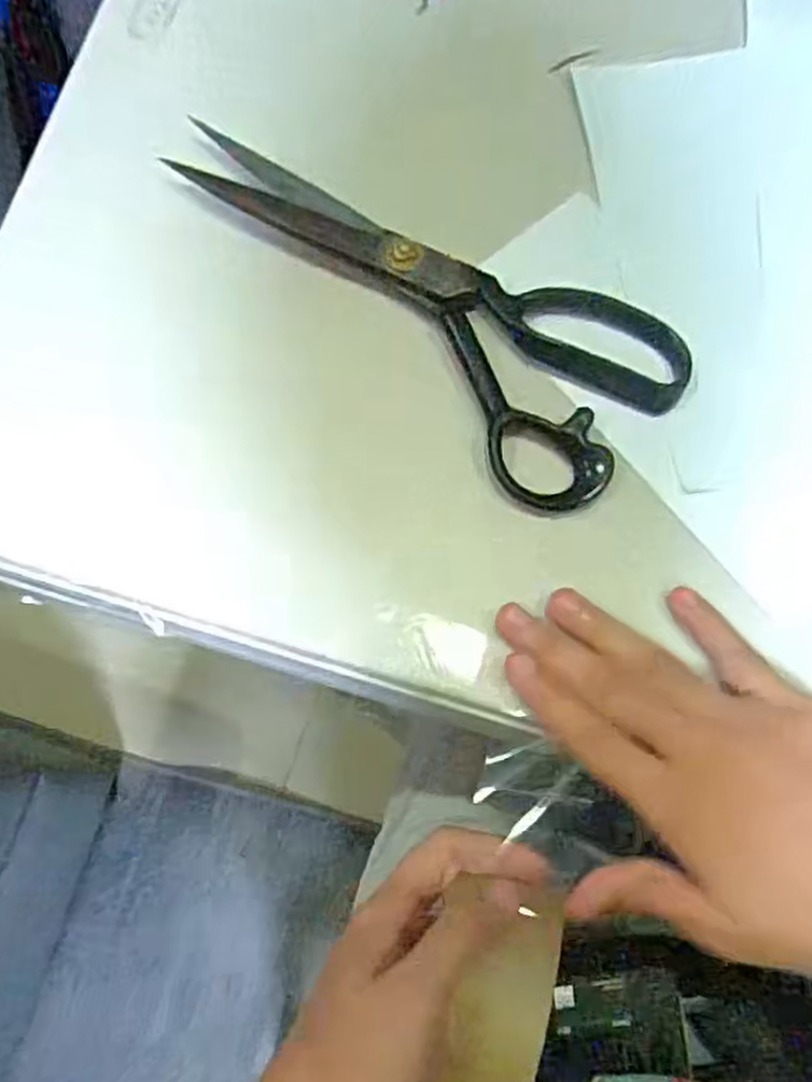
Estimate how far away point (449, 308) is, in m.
0.34
